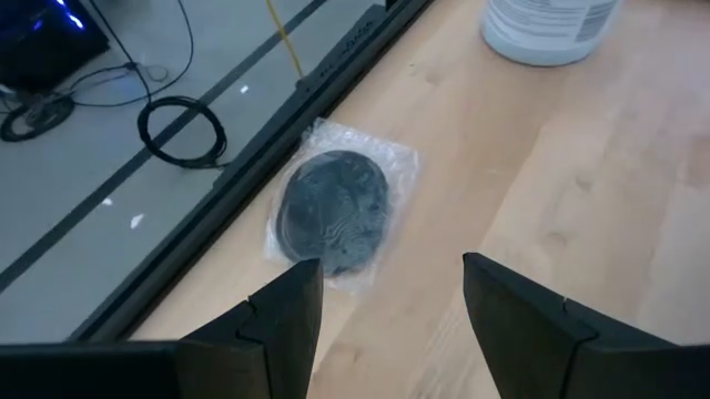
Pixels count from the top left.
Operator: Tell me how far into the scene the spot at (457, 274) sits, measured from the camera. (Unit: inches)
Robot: 9.0 in.
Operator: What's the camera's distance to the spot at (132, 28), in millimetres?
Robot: 1973 mm.
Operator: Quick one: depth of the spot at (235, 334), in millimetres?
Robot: 61 mm.
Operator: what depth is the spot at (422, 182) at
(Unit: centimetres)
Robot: 26.6 cm.
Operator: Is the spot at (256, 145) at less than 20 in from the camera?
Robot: Yep.
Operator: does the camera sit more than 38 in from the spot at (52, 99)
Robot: Yep.
